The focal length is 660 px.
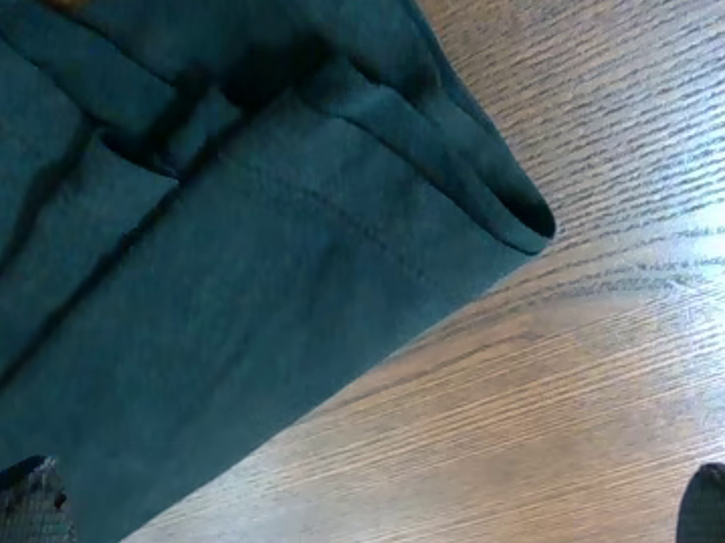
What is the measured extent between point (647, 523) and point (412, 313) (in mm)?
134

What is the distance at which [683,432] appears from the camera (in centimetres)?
22.0

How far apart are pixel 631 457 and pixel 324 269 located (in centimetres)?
12.9

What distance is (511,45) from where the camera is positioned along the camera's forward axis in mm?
155

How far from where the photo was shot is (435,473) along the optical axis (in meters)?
0.240

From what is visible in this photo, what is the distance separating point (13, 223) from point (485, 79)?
0.461 feet

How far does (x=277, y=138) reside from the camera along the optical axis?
168 millimetres

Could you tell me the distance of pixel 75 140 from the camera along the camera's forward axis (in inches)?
6.94

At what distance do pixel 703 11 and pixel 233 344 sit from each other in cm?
15.7

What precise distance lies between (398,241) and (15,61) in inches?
4.28

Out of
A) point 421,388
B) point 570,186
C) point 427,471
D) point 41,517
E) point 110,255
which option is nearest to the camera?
point 41,517

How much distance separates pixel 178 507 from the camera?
10.36 inches

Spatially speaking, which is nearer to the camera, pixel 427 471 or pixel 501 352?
pixel 501 352

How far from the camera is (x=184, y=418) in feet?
0.731

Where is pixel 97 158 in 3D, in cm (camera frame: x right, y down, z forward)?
(-7.1, -3.1, 17.7)

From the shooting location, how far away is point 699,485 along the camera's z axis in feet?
0.300

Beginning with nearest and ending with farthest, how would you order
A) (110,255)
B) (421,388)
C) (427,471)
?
(110,255), (421,388), (427,471)

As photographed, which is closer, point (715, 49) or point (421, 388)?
point (715, 49)

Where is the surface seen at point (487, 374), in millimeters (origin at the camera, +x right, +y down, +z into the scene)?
(41, 33, 212)

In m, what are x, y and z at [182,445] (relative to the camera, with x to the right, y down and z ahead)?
(-0.062, 0.060, 0.229)

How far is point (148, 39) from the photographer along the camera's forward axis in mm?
160

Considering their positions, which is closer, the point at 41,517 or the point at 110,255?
the point at 41,517

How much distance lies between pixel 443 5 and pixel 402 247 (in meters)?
0.063
